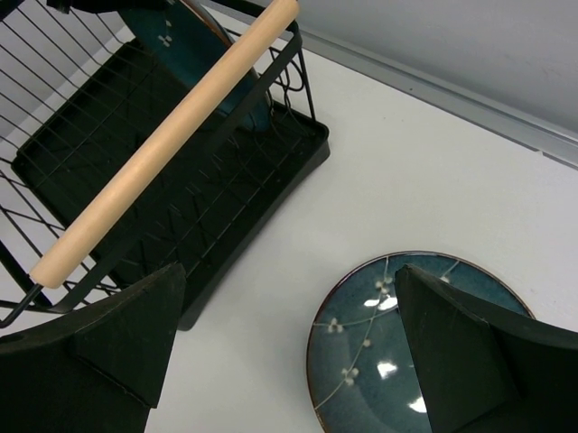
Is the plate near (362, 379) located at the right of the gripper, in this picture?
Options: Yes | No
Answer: Yes
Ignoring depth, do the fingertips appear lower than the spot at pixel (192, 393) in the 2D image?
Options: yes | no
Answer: no
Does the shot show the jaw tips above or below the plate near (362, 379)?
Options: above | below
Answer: above
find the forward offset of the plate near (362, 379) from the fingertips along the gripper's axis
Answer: 2.5cm
